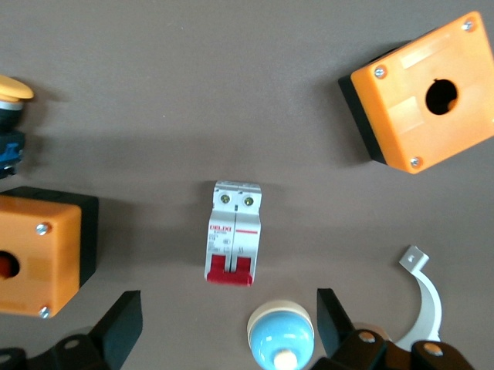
How far forward along the gripper's pointing direction does the breaker at (234, 231) sit relative to the gripper's fingertips in cm?
About 4.2 centimeters.

up/down in my cam frame to face the breaker at (234, 231)
Up.

